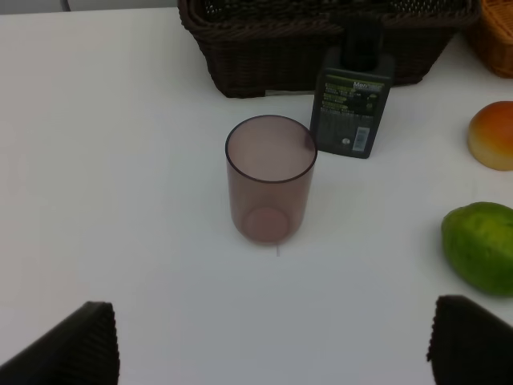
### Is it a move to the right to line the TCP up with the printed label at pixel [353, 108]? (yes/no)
Yes.

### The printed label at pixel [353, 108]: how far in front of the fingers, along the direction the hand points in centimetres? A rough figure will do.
33 cm.

